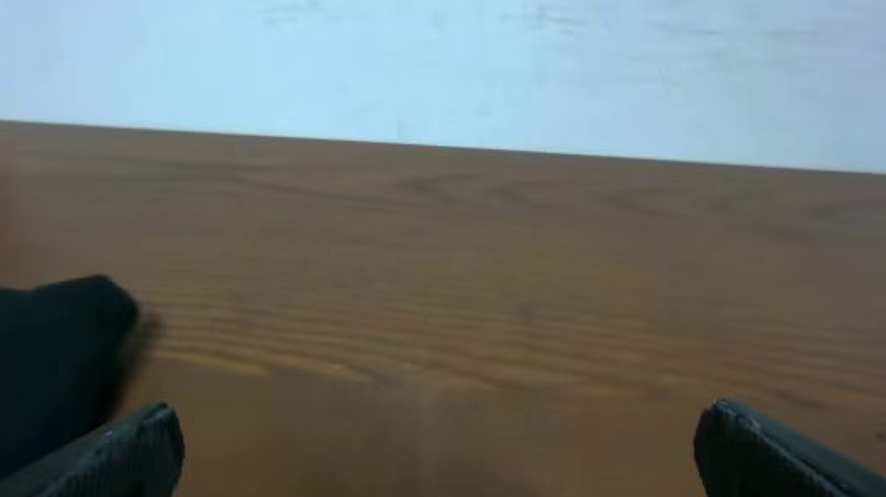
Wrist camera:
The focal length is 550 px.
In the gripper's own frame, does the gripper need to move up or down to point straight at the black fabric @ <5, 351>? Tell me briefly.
The gripper should go down.
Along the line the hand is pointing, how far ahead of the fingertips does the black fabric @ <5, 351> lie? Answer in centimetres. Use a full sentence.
The forward offset of the black fabric @ <5, 351> from the gripper's fingertips along the approach axis is 14.8 cm.
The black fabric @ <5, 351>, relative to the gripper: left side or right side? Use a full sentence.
Relative to my fingers, the black fabric @ <5, 351> is on my left.
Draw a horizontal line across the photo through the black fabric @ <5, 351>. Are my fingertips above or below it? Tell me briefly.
In the photo, the fingertips are below the black fabric @ <5, 351>.
